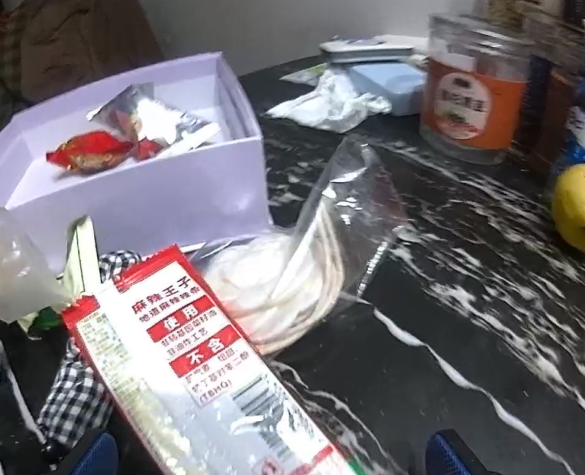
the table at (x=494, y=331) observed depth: 6.1 inches
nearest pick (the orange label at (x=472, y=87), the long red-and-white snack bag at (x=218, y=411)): the long red-and-white snack bag
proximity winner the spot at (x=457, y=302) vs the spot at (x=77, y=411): the spot at (x=77, y=411)
